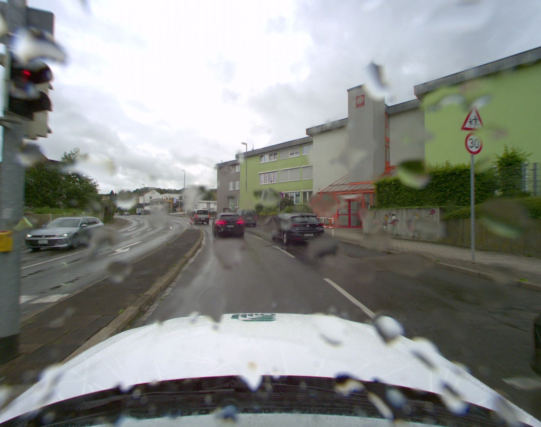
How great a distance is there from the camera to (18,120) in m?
2.31

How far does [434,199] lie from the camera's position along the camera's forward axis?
42.5 feet

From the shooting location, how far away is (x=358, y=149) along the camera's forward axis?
2389 centimetres

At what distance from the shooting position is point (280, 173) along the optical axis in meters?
39.0

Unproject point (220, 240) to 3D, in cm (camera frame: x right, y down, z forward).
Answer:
(-298, 156, 1559)

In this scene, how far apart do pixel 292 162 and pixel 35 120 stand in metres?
35.9

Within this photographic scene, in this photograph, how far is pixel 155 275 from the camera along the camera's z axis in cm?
590

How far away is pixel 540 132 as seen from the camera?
1786 centimetres

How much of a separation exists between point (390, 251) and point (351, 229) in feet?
31.4

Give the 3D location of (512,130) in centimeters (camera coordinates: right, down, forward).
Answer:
(1548, -532, 1869)

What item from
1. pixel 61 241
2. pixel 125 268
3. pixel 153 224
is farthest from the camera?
pixel 153 224

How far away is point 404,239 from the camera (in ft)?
42.1

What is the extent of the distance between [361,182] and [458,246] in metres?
13.9

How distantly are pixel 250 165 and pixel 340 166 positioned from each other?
1730 centimetres

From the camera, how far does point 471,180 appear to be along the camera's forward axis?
11.4 m

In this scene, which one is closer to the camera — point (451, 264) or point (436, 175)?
point (451, 264)

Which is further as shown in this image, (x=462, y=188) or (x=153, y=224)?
(x=153, y=224)

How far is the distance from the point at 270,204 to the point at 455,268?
30.4 m

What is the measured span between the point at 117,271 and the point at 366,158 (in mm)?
21259

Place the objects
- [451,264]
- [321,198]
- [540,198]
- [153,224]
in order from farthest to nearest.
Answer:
[153,224], [321,198], [540,198], [451,264]

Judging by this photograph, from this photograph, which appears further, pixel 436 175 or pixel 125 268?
pixel 436 175

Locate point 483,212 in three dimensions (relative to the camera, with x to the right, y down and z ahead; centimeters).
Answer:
(718, -4, 980)

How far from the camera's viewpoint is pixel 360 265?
24.5 ft
